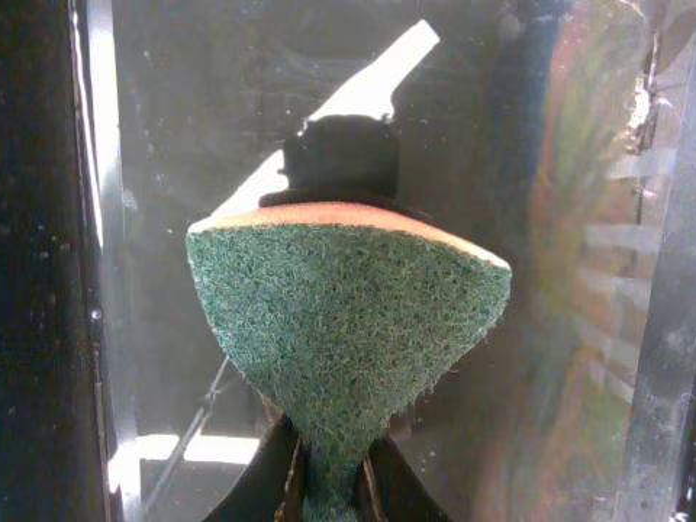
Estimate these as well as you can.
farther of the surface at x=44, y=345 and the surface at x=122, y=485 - The surface at x=122, y=485
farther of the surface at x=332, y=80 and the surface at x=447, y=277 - The surface at x=332, y=80
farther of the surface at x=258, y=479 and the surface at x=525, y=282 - The surface at x=525, y=282
